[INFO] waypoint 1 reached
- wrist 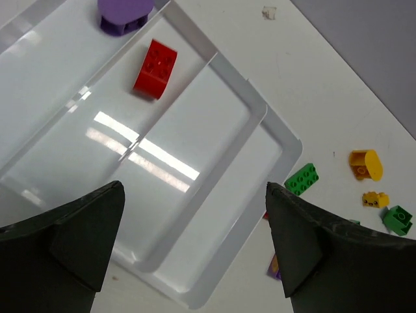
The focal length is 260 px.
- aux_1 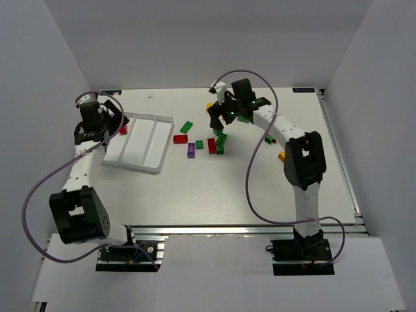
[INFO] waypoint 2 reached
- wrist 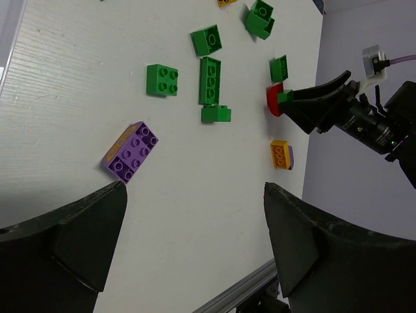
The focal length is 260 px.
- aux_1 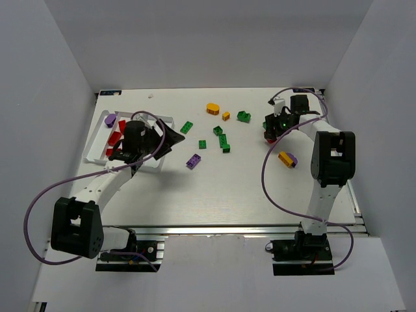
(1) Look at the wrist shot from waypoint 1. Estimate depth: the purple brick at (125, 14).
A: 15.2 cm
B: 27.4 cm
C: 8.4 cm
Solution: B: 27.4 cm
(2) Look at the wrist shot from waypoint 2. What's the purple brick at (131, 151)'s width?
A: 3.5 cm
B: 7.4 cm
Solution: A: 3.5 cm
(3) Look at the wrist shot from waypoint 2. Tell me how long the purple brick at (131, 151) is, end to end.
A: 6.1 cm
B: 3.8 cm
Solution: A: 6.1 cm
